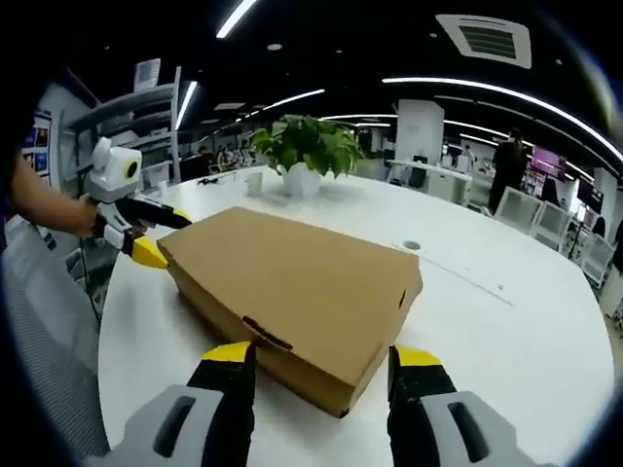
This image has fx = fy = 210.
The point at x=351, y=277 and the point at x=205, y=182: which of them is farther from the lens?
=> point at x=205, y=182
The point at x=494, y=215 and the point at x=477, y=232: which of them is farther from the lens?
=> point at x=494, y=215
The point at x=315, y=273 and the point at x=243, y=298: which of them is farther from the lens?
=> point at x=315, y=273
Looking at this photo, what's the depth of the point at x=307, y=324, in metres? Digits only.
=> 0.113
what's the real distance the point at x=307, y=324 to the point at x=243, y=298
Report lengths in metres. Digits only.
=> 0.049
